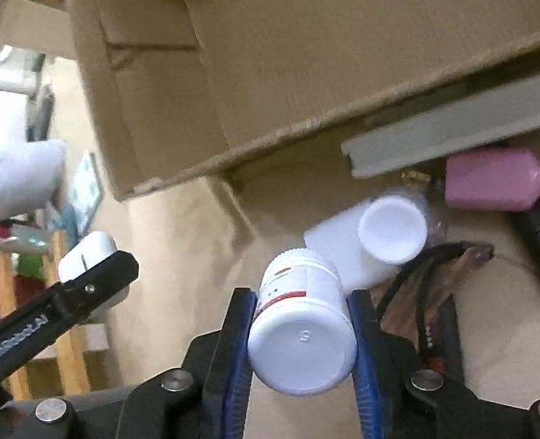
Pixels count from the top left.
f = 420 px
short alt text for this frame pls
White bottle between black gripper fingers
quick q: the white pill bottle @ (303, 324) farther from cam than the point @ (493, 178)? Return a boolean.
false
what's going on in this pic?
A gripper's black fingers are around a white bottle in front of a cardboard box, with assorted clutter nearby.
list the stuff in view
white bottles, cardboard box, black cable, pink object, gripper
